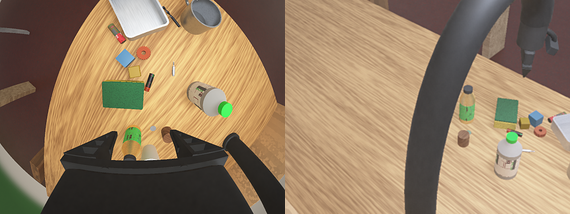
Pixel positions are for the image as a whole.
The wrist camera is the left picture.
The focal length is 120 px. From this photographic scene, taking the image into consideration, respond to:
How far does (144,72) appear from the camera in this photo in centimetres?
31.1

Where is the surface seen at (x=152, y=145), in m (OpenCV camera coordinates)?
(0.035, 0.133, 0.392)

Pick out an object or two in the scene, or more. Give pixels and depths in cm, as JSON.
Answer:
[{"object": "plug", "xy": [173, 69], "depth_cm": 29.9}, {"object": "battery", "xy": [149, 82], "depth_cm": 30.6}, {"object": "block", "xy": [134, 72], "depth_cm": 28.3}, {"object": "gear", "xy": [142, 50], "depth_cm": 27.7}, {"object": "cube", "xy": [125, 58], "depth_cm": 26.6}, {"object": "bottle", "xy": [131, 143], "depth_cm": 27.7}]

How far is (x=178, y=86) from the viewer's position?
1.060 ft

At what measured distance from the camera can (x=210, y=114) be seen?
22.9 cm

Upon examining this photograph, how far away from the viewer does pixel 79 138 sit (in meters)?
0.39

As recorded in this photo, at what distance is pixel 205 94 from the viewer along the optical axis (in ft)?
0.75

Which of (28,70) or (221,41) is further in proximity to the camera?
(28,70)

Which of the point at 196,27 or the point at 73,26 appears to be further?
the point at 73,26

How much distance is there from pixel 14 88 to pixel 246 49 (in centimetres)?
207.8

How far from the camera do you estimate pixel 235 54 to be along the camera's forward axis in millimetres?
279

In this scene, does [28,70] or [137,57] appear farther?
[28,70]

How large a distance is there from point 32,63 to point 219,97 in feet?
6.44

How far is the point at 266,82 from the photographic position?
11.92 inches

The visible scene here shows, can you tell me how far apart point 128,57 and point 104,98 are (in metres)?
0.12

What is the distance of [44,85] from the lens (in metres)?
1.14

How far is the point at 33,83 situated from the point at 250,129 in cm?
224.7

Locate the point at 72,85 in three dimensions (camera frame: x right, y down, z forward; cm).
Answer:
(-22.2, -7.0, 32.1)
